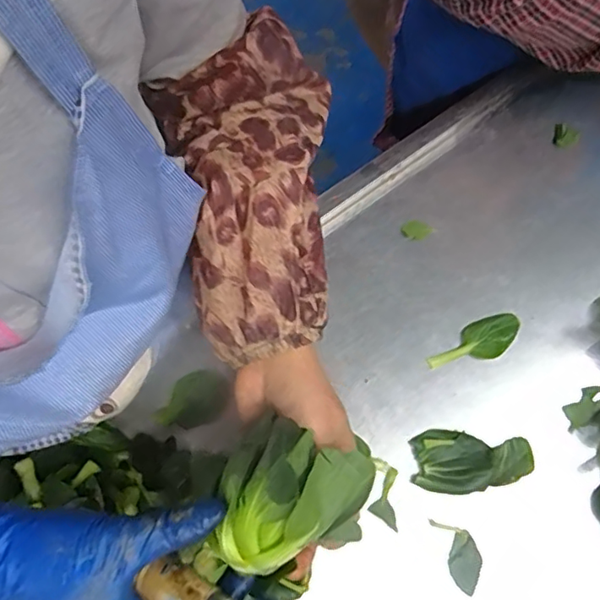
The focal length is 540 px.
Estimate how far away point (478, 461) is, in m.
0.429
